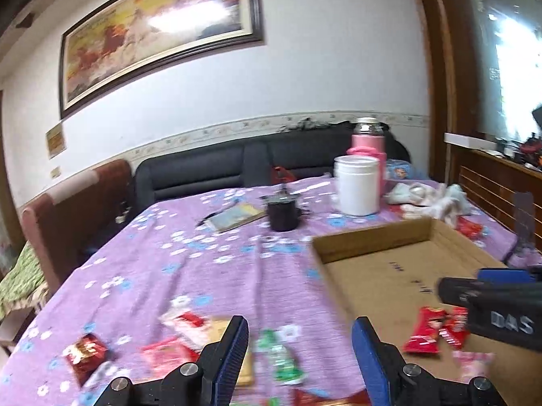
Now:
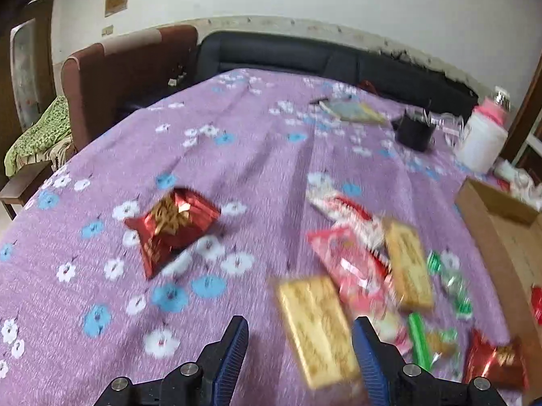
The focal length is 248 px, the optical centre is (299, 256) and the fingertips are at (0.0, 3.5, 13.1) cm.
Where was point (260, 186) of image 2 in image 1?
[141, 318]
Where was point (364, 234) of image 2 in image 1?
[195, 338]
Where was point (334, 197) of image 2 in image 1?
[180, 315]
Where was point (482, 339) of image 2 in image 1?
[303, 401]
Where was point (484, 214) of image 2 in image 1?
[322, 268]
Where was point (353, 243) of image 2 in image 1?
[174, 348]
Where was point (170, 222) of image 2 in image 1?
[84, 355]
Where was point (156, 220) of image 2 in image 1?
[74, 355]
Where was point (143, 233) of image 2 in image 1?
[72, 364]
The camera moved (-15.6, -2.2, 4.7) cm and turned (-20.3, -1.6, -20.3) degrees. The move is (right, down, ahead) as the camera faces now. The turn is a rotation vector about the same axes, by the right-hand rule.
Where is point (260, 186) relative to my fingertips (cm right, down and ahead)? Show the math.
Same point in image 1: (141, 318)
Lens distortion: too large to triangulate
Depth ~ 21.4 cm
Right of the camera ~ -3.5 cm
Down from the camera ~ -6.3 cm
From the fingertips = (right, down, depth) - fingertips = (-3.5, -6.3, 21.4) - (0.0, 3.5, 13.1) = (-3.5, -9.8, 8.3) cm
Would closing now pinch that exact spot? no
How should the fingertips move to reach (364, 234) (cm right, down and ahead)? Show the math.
Same point in image 1: (195, 338)
Lens distortion: too large to triangulate
Depth ~ 18.6 cm
Right of the camera = (x - centre x) * depth / focal length = (364 - 299) * 18.6 / 248 = 4.9 cm
Down from the camera = (y - centre y) * depth / focal length = (234 - 256) * 18.6 / 248 = -1.7 cm
From the fingertips = (right, down, depth) - fingertips = (4.9, -1.7, 18.6) - (0.0, 3.5, 13.1) = (4.9, -5.2, 5.5) cm
Would closing now pinch that exact spot? no
